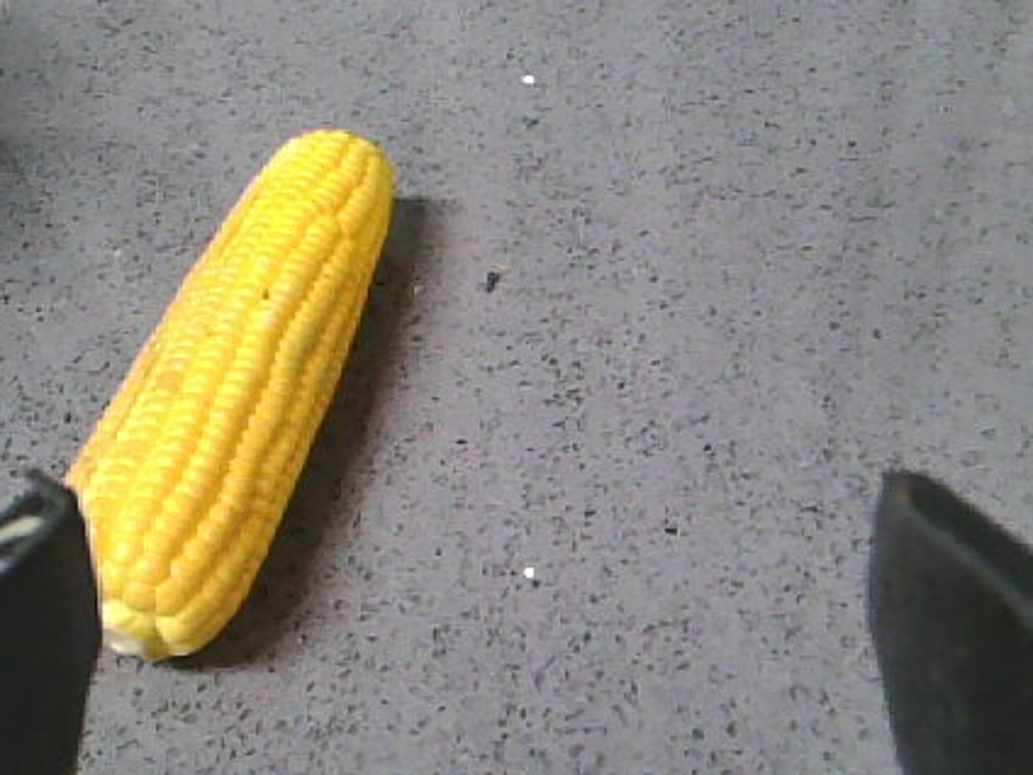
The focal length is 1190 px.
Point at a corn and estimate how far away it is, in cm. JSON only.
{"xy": [183, 476], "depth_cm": 26.9}
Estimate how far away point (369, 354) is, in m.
0.34
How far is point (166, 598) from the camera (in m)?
0.26
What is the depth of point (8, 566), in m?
0.09
